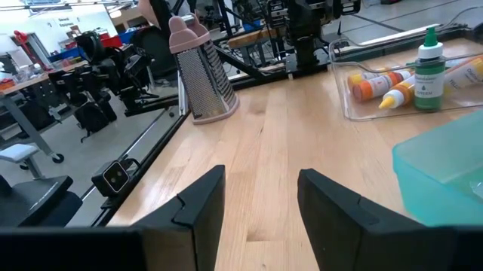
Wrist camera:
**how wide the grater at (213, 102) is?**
around 10.4 cm

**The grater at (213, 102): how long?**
around 25.1 cm

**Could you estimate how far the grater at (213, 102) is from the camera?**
around 59.1 cm

